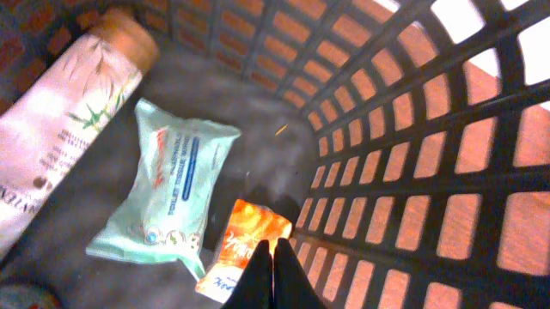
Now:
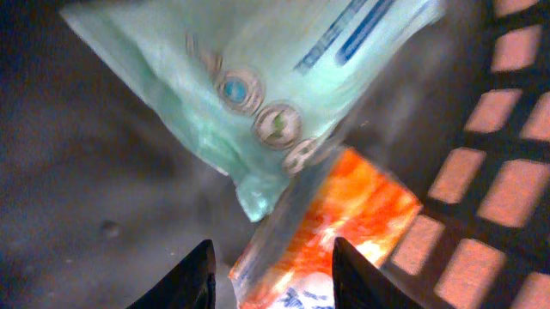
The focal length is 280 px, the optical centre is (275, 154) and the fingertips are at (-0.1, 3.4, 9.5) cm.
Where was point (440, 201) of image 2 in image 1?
[303, 229]
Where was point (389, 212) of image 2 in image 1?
[272, 228]
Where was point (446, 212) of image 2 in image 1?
[308, 235]
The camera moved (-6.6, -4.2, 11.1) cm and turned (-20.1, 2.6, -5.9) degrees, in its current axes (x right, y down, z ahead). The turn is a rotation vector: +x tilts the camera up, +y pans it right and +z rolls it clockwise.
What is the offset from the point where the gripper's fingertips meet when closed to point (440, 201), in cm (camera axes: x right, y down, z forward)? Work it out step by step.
Same point in image 1: (303, 229)
Lens distortion: small
Without the rotation = (303, 229) rotated by (20.1, -2.6, 5.9) degrees = (287, 131)
Parallax in x = 287 - 440 = -153 px
Pixels from centre = 287 - 275 = 12 px
Depth = (focal length · move right - pixels from centre · move ahead) / parallax = (280 · (-6.6) - 12 · 11.1) / (-153) = (-1848 - 133.2) / (-153) = -1981.2 / (-153) = 12.9 cm
Right of the camera = (x - centre x) · depth / focal length = (440 - 275) · 12.9 / 280 = 7.6 cm
Down from the camera = (y - centre y) · depth / focal length = (201 - 154) · 12.9 / 280 = 2.2 cm
From the fingertips = (right, down, depth) - fingertips = (7.6, 2.2, 12.9) - (-0.1, 3.4, 9.5) = (7.7, -1.2, 3.4) cm
Is that point where the fingertips would close? no
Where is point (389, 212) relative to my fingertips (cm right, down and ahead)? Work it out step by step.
Same point in image 1: (272, 228)
Lens distortion: small
Without the rotation = (272, 228) rotated by (20.1, -2.6, 5.9) degrees = (257, 127)
Parallax in x = 257 - 389 = -132 px
Pixels from centre = 257 - 275 = -18 px
Depth = (focal length · move right - pixels from centre · move ahead) / parallax = (280 · (-6.6) - (-18) · 11.1) / (-132) = (-1848 - (-199.8)) / (-132) = -1648.2 / (-132) = 12.5 cm
Right of the camera = (x - centre x) · depth / focal length = (389 - 275) · 12.5 / 280 = 5.1 cm
Down from the camera = (y - centre y) · depth / focal length = (212 - 154) · 12.5 / 280 = 2.6 cm
From the fingertips = (right, down, depth) - fingertips = (5.1, 2.6, 12.5) - (-0.1, 3.4, 9.5) = (5.2, -0.8, 3.0) cm
Is that point where the fingertips would close? no
